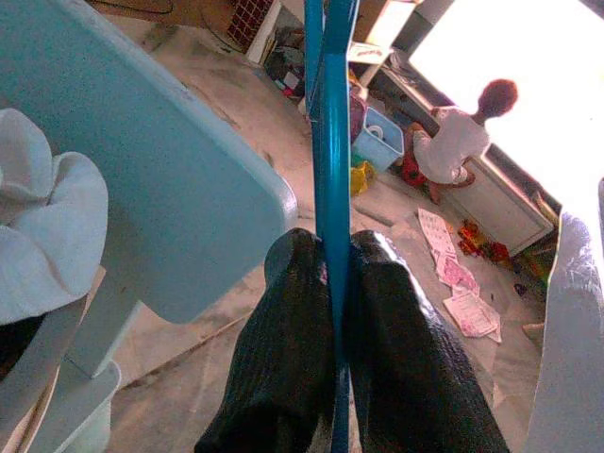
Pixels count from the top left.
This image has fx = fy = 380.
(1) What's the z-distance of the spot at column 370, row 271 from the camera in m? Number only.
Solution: 0.073
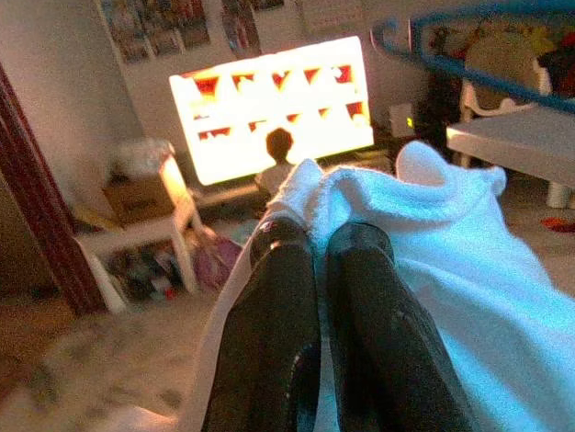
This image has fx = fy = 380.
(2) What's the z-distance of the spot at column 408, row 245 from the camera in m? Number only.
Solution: 0.097
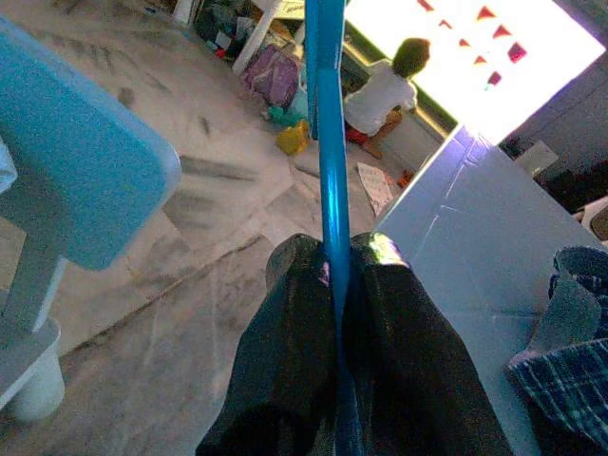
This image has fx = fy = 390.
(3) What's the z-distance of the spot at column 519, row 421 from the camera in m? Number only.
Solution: 0.233
